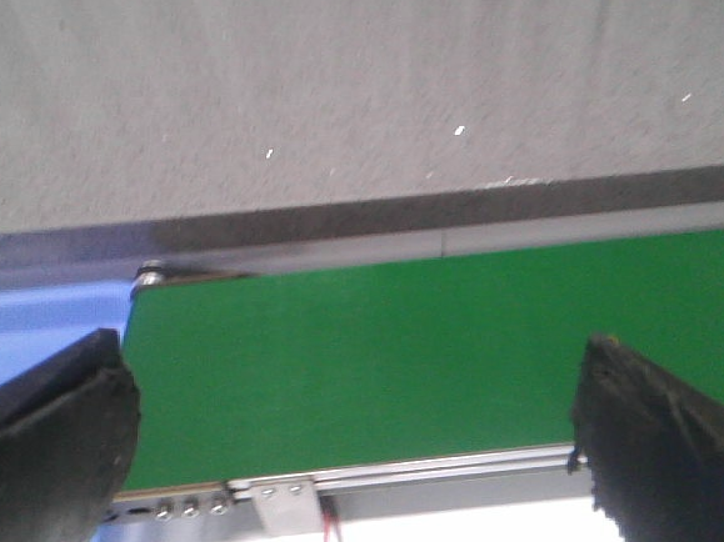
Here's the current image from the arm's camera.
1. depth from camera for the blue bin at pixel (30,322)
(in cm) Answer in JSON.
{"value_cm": 50.1}
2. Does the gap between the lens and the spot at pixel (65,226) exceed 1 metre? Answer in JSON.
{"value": false}
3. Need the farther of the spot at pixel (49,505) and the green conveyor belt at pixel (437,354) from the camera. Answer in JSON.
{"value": "green conveyor belt at pixel (437,354)"}
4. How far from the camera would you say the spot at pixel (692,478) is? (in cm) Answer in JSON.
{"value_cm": 7.5}
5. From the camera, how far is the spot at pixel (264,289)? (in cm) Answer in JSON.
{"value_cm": 42.7}
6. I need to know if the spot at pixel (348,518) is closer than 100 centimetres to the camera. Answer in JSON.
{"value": true}
